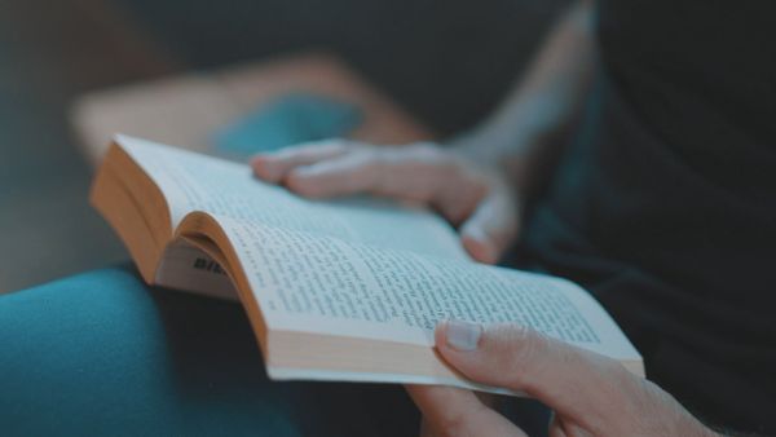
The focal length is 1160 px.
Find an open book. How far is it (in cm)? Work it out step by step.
Pixel: (329, 268)
Opposite edges: (92, 198), (639, 365)
Apparent span = √((639 - 92)² + (365 - 198)²) = 572 px
Physical span ≈ 23.0 cm
Depth = focal length × physical span / apparent span = 1160 × 23.0 / 572 = 46.6 cm
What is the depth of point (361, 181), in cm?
58.1
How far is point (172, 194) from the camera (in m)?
0.476
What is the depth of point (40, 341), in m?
0.468
